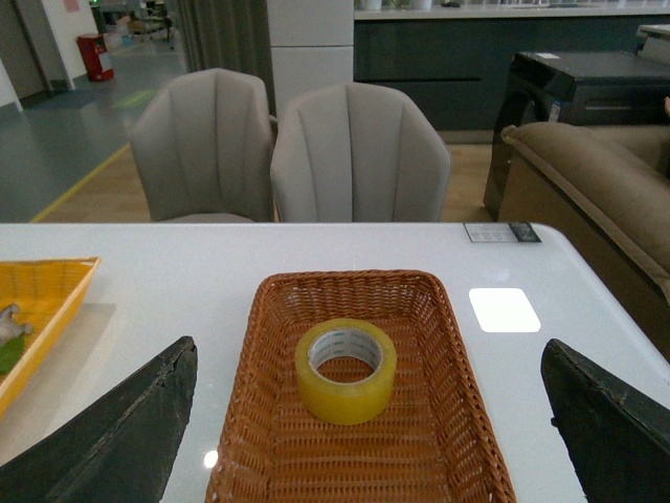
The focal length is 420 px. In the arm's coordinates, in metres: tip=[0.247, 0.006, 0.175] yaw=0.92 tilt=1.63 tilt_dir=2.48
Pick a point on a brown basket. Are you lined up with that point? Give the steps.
Brown basket: pixel (429, 450)
Spot straight below the gripper: below the image
Gap right in the image ≈ 0.079 m
Gap up in the image ≈ 0.207 m
Image right, in the arm's axes = (cos(yaw), sin(yaw)) = (cos(0.92), sin(0.92)) = (0.606, 0.796)
Image up, in the arm's axes = (-sin(yaw), cos(yaw)) = (-0.796, 0.606)
Move = gap right × image right + gap up × image up = 0.079 × (0.606, 0.796) + 0.207 × (-0.796, 0.606) = (-0.117, 0.188) m
Target = tip + move = (0.247, 0.006) + (-0.117, 0.188) = (0.130, 0.194) m
Distance to move = √((-0.117)² + 0.188²) = 0.221 m
Lined up (within 0.02 m)? 0.221 ≥ 0.02, so no
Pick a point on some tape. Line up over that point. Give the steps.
Tape: pixel (336, 402)
Spot straight below the gripper: below the image
Gap right in the image ≈ -0.015 m
Gap up in the image ≈ 0.229 m
Image right, in the arm's axes = (cos(yaw), sin(yaw)) = (cos(0.92), sin(0.92)) = (0.606, 0.796)
Image up, in the arm's axes = (-sin(yaw), cos(yaw)) = (-0.796, 0.606)
Move = gap right × image right + gap up × image up = -0.015 × (0.606, 0.796) + 0.229 × (-0.796, 0.606) = (-0.191, 0.127) m
Target = tip + move = (0.247, 0.006) + (-0.191, 0.127) = (0.056, 0.133) m
Distance to move = √((-0.191)² + 0.127²) = 0.229 m
Lined up before moving (within 0.02 m)? 0.229 ≥ 0.02, so no
